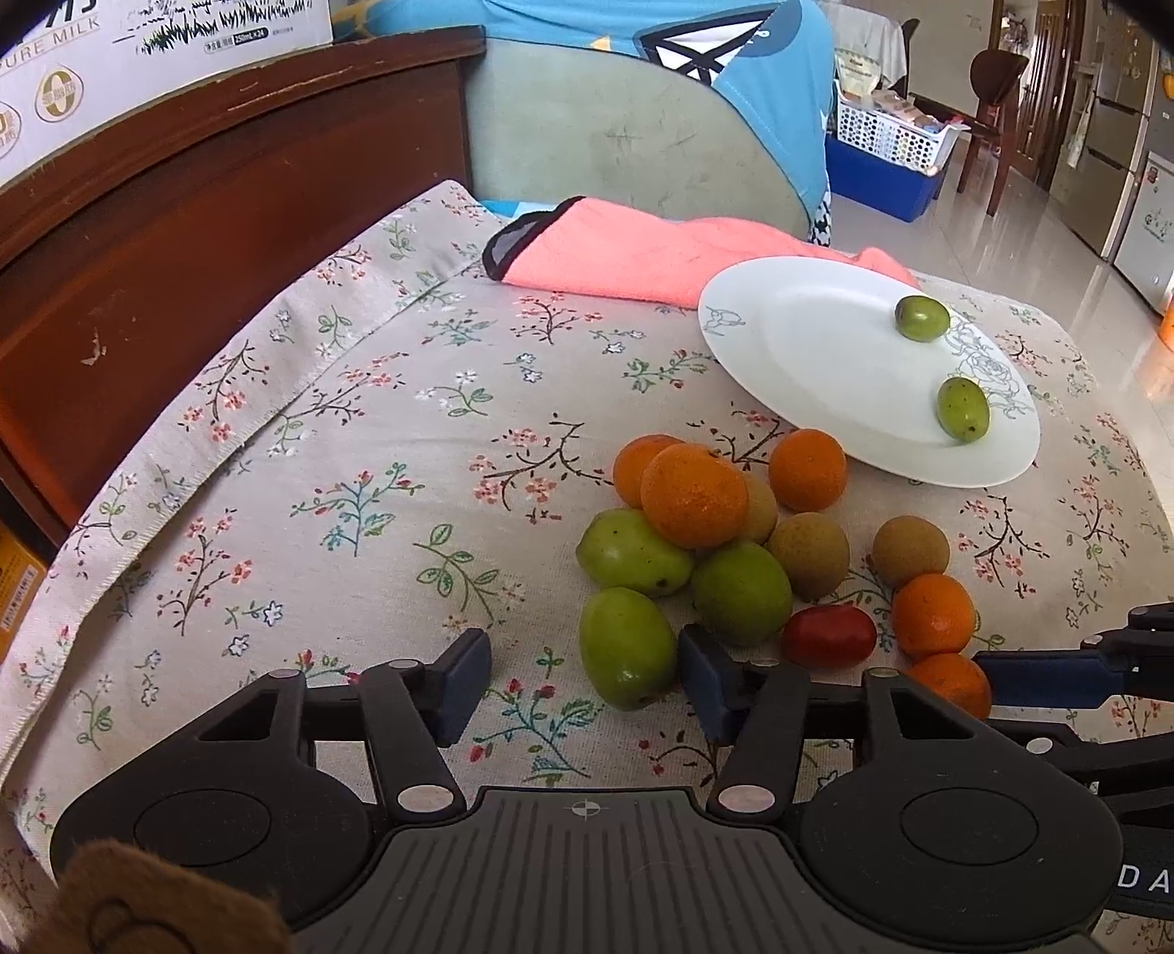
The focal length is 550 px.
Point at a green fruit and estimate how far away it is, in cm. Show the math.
Pixel: (621, 551)
Edge pixels: (590, 523), (672, 593)
Apparent size = √((672 − 590)² + (593 − 523)²) = 108 px
Physical size ≈ 3.3 cm
Distance = focal length × physical size ÷ apparent size = 550 × 3.3 ÷ 108 = 16.8 cm
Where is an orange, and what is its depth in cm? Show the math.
Pixel: (695, 498)
Edge pixels: (644, 470), (742, 524)
Apparent size = √((742 − 644)² + (524 − 470)²) = 112 px
Physical size ≈ 3.3 cm
Distance = focal length × physical size ÷ apparent size = 550 × 3.3 ÷ 112 = 16.2 cm
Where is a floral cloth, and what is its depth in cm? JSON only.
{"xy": [385, 472], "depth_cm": 21.8}
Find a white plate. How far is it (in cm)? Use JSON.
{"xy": [805, 332], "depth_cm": 27.6}
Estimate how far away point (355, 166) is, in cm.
29.6
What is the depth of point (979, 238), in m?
1.396
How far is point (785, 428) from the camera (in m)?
0.231
